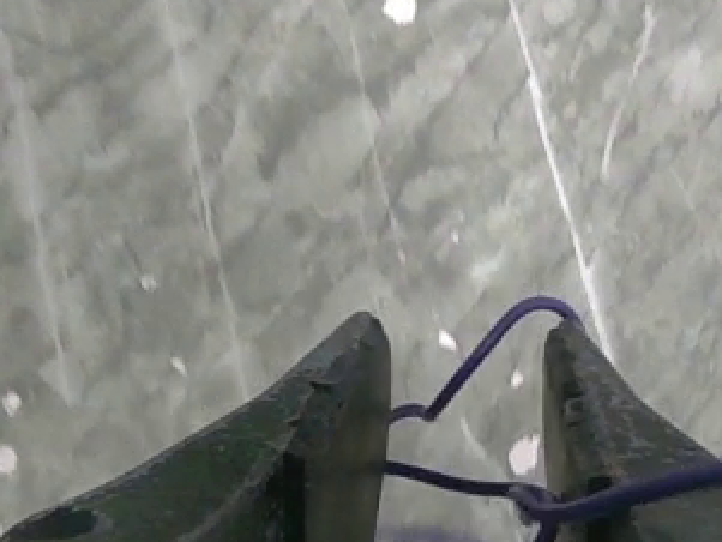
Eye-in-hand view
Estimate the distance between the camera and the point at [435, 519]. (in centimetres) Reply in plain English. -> 20.1cm or so.
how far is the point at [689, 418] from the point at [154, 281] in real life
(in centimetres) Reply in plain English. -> ~12.1cm
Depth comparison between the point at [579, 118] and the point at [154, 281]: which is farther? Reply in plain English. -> the point at [579, 118]
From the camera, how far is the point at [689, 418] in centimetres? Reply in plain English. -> Depth: 22.8cm.
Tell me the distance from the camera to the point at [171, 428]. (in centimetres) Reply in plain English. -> Roughly 18.5cm.
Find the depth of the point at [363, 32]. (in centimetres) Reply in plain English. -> About 20.8cm from the camera.
